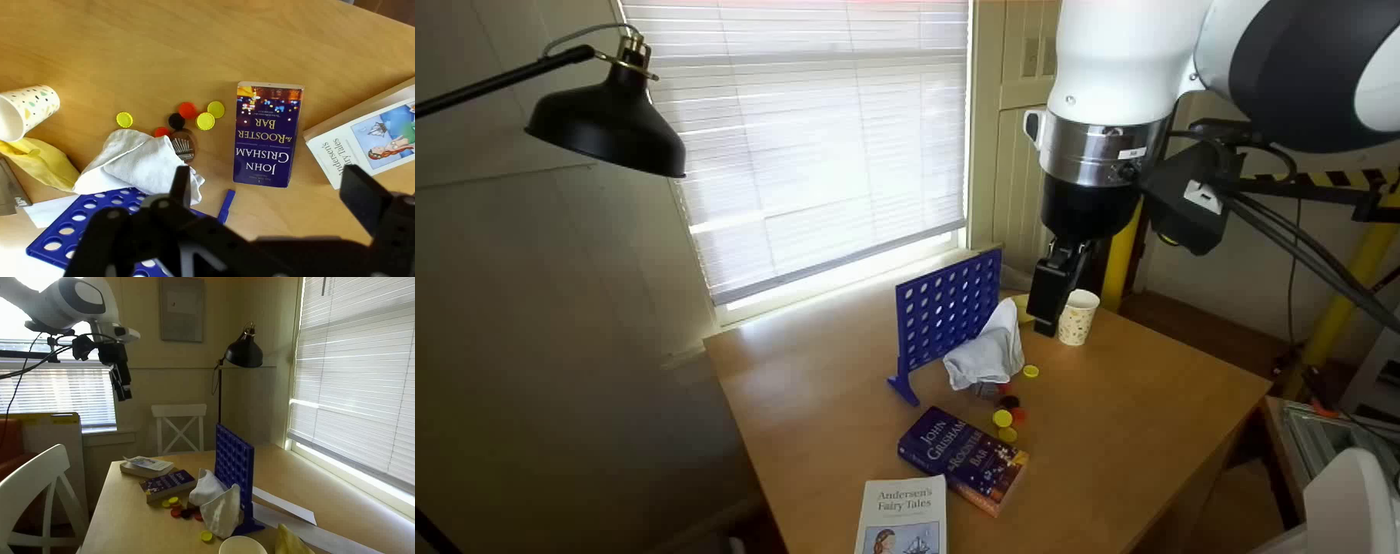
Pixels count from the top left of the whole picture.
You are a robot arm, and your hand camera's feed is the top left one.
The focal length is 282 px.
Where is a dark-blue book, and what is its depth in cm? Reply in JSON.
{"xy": [268, 134], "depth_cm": 49.1}
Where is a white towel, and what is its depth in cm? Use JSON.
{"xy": [140, 158], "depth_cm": 50.8}
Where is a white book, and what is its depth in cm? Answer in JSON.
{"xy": [383, 139], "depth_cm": 45.4}
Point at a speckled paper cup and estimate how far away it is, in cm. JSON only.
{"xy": [40, 102], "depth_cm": 52.4}
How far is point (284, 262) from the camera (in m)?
0.08
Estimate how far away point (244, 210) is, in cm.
60.9
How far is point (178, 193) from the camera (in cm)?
12.7
